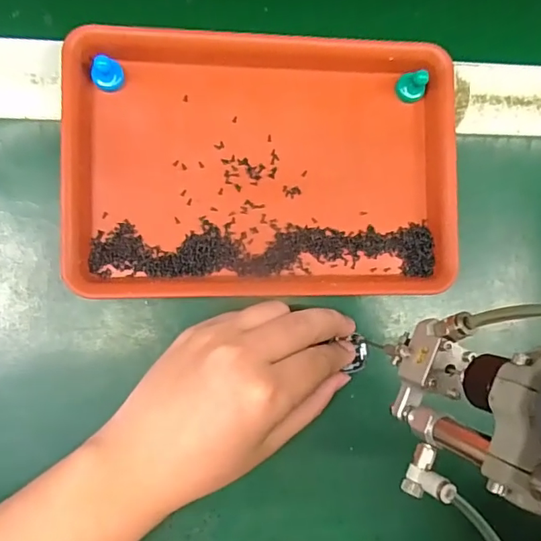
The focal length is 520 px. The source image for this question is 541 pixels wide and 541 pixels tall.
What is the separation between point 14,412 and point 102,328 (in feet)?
0.23

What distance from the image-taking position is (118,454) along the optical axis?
260 mm

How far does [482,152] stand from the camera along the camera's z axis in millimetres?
348

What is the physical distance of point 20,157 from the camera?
0.31 m

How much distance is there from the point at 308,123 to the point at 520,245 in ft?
0.55

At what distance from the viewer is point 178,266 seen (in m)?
0.31

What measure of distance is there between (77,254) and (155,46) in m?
0.13

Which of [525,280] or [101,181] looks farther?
[525,280]

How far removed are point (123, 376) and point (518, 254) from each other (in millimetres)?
272

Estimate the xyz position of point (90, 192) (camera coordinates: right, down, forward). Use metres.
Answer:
(-0.108, -0.047, 0.308)

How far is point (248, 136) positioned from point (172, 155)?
0.05 meters

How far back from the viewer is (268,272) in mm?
322

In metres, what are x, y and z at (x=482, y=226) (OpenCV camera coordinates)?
(0.145, -0.030, 0.352)

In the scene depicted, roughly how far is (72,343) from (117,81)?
0.16 meters

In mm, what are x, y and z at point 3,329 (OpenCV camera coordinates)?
(-157, 35, 304)

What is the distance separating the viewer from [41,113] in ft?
1.02

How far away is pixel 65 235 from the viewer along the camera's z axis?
0.957 ft

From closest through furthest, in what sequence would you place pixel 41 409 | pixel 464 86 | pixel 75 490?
pixel 75 490 < pixel 41 409 < pixel 464 86

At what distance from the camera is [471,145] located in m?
0.35

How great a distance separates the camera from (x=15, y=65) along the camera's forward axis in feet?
1.02

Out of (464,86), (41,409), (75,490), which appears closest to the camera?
(75,490)

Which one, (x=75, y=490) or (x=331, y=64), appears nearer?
(x=75, y=490)
